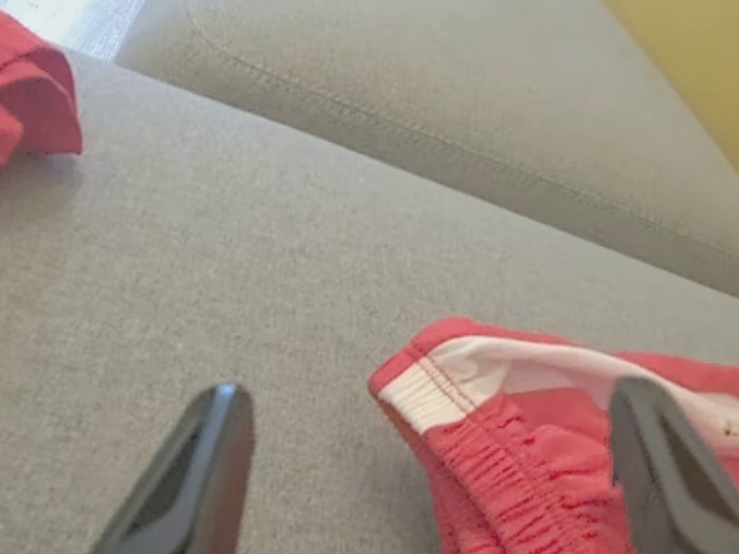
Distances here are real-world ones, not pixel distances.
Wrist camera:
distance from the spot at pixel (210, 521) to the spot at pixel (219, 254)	9.5in
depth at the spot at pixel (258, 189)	14.8in
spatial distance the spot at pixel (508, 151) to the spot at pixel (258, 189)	12.6in
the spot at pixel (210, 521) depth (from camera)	3.3in
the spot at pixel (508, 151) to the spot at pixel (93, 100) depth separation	10.4in
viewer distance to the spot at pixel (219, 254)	12.6in
